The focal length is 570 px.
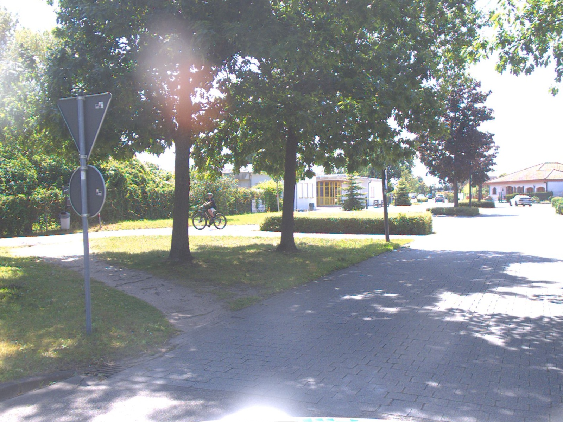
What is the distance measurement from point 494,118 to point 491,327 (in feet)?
131

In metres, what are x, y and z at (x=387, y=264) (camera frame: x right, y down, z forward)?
(2.48, 1.19, 13.26)

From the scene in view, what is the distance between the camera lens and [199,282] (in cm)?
1080

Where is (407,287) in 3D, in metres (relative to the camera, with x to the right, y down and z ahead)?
(2.18, 1.27, 9.84)

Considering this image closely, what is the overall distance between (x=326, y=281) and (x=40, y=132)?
29.2 feet

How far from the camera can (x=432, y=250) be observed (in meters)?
16.5

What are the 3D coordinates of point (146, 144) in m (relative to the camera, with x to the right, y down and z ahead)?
(-3.39, -1.61, 14.28)

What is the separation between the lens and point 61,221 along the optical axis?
25448 millimetres

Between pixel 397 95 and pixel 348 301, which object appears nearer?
pixel 348 301

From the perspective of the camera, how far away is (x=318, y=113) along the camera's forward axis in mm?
11331

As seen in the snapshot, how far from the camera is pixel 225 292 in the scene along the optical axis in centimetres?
968

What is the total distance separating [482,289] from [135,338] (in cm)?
586

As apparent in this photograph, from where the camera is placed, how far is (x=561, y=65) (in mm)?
11875

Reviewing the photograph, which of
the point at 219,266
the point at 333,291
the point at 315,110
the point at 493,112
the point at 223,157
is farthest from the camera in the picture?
the point at 493,112

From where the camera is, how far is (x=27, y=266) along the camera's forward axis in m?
12.8

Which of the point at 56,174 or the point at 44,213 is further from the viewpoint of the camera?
the point at 56,174

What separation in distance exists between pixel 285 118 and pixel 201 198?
21052 mm

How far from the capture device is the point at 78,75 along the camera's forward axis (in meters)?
11.1

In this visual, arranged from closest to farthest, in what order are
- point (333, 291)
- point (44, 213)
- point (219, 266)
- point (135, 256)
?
point (333, 291) < point (219, 266) < point (135, 256) < point (44, 213)

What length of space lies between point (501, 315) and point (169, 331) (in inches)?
172

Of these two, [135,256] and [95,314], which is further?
[135,256]

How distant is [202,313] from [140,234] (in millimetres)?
14079

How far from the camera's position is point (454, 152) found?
4381 centimetres
